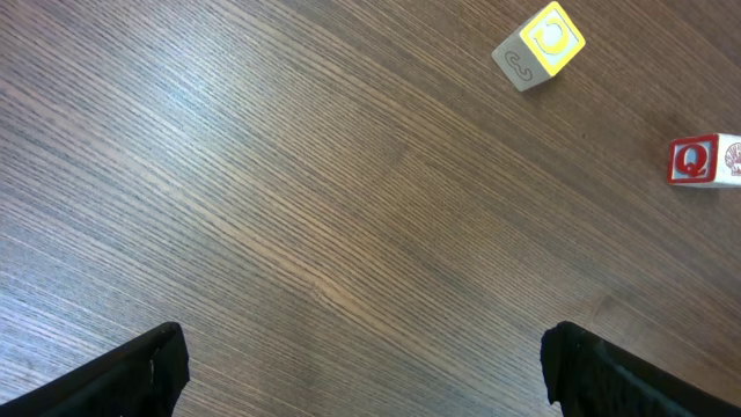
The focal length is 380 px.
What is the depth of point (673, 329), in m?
0.254
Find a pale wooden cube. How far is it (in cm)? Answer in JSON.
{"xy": [547, 41], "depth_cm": 19.8}
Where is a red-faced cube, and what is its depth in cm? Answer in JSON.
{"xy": [706, 155], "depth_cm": 22.8}
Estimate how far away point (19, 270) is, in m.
0.183
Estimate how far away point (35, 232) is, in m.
0.184
